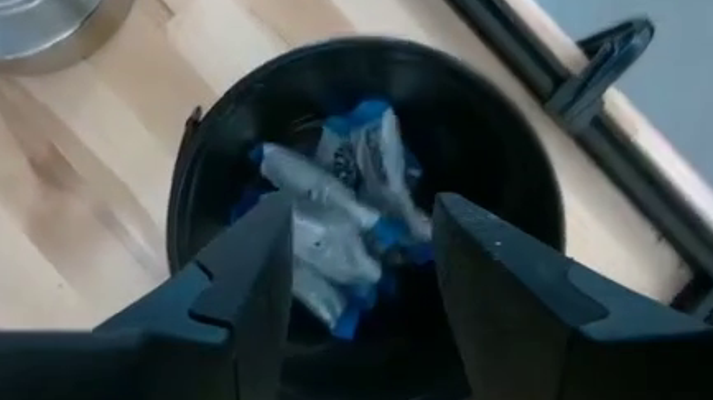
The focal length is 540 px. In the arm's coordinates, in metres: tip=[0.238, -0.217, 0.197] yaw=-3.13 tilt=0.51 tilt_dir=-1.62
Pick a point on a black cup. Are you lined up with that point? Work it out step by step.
Black cup: pixel (382, 381)
Spot straight below the gripper: (337, 217)
Offset right in the image ≈ 0.018 m
Offset up in the image ≈ -0.068 m
Image right, in the arm's axes = (cos(yaw), sin(yaw)) = (cos(-3.13), sin(-3.13)) = (-1.000, -0.012)
Image up, in the arm's axes = (-sin(yaw), cos(yaw)) = (0.012, -1.000)
Move = offset right × image right + offset up × image up = 0.018 × (-1.000, -0.012) + (-0.068) × (0.012, -1.000) = (-0.019, 0.068) m
New position = tip + move = (0.238, -0.217) + (-0.019, 0.068) = (0.219, -0.149) m
Distance to move = √((-0.019)² + 0.068²) = 0.071 m
Lined up (within 0.02 m)? 0.071 ≥ 0.02, so no
